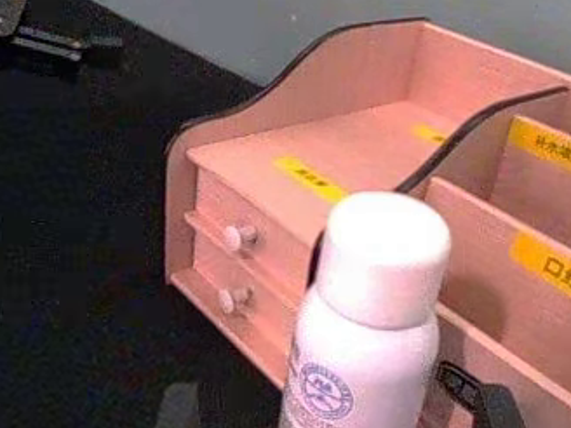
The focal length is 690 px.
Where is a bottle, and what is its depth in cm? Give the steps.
Position in the image: (366, 331)
Edges: (290, 364), (425, 391)
Apparent size = sqrt((425 - 290)^2 + (391 - 364)^2) = 138 px
Physical size: about 4.1 cm
Distance from the camera = focal length * physical size / apparent size = 690 * 4.1 / 138 = 20.5 cm
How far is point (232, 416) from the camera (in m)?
0.314
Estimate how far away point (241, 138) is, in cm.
37.5
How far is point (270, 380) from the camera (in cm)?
33.6
